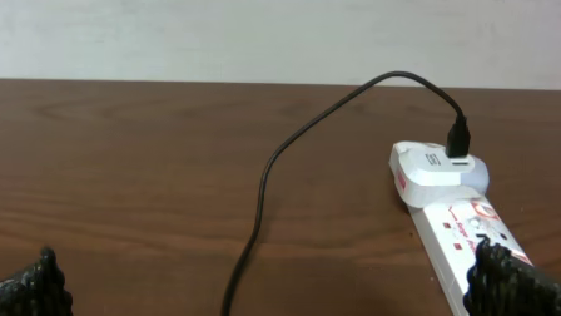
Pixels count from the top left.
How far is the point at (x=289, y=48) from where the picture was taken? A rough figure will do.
Estimated at 0.59 meters.

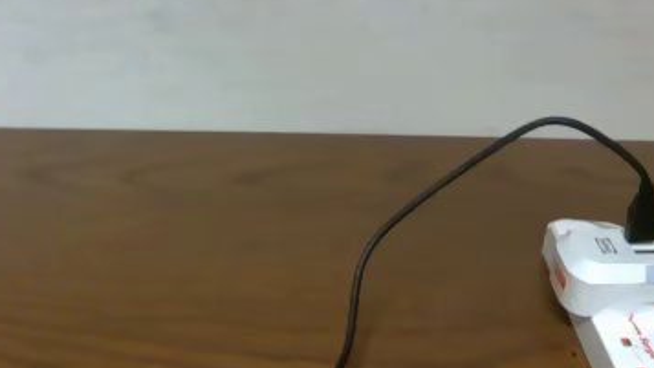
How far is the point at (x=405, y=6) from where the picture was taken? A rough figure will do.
Estimated at 0.56 meters.

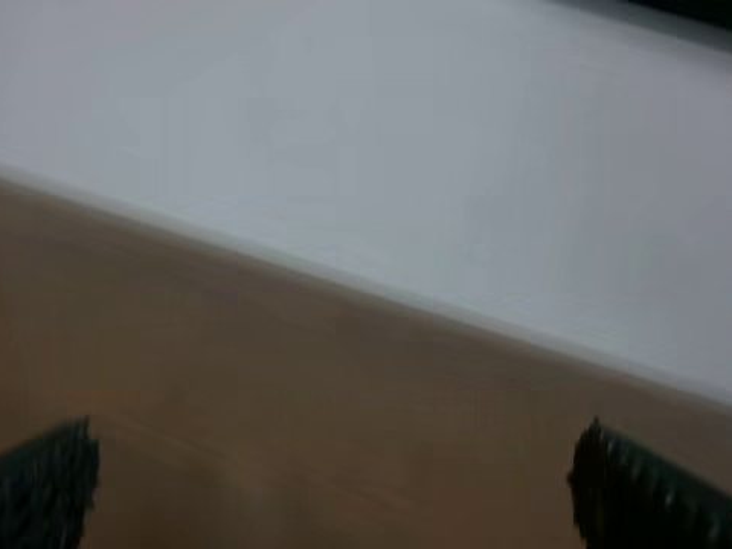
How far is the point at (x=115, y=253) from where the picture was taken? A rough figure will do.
Estimated at 0.54 meters.

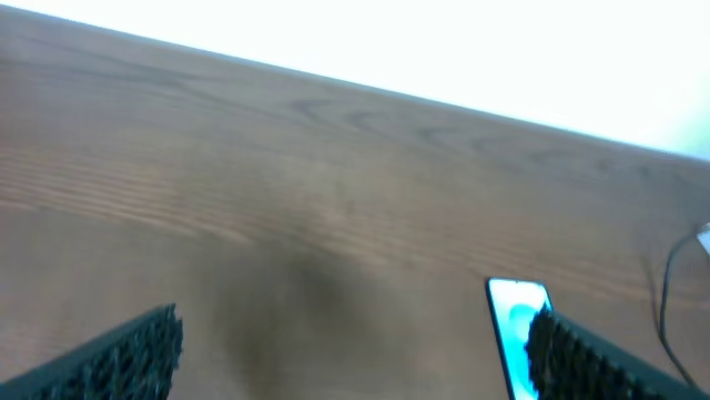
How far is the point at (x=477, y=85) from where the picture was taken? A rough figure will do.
Estimated at 0.62 meters.

